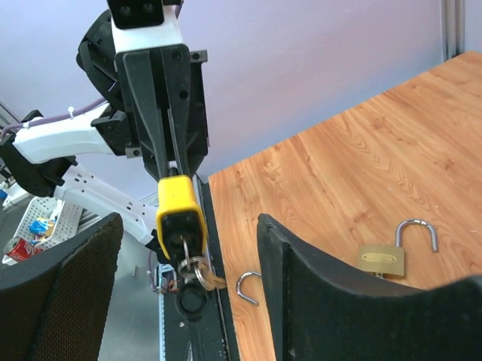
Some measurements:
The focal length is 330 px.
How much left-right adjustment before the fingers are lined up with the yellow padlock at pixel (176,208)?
0.4 inches left
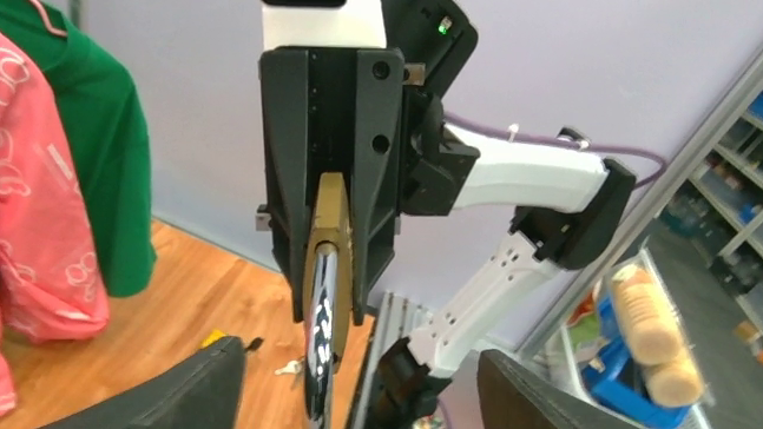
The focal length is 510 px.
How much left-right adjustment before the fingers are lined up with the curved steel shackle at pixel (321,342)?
0.4 inches left
